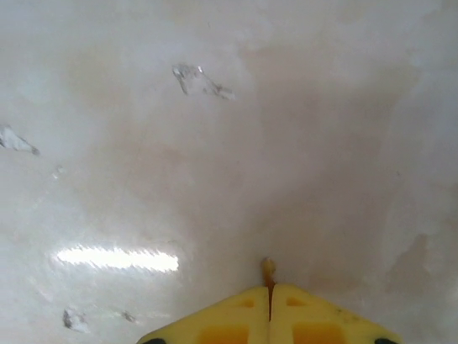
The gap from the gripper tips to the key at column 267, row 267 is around 10 mm.
